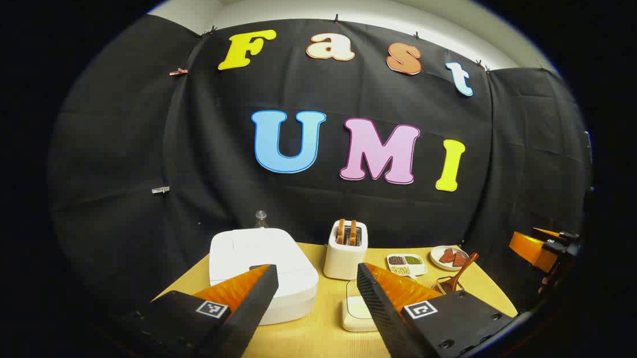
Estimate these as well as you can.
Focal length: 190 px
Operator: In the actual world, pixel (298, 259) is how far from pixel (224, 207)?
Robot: The distance is about 574 millimeters.
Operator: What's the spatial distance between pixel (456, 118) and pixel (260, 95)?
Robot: I'd say 953 millimeters.
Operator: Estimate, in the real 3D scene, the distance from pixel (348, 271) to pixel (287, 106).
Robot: Estimated: 772 millimeters.
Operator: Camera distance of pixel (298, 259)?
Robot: 393 millimeters or so.
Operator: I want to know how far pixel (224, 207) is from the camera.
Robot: About 794 millimeters.
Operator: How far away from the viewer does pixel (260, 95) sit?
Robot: Depth: 738 millimeters.
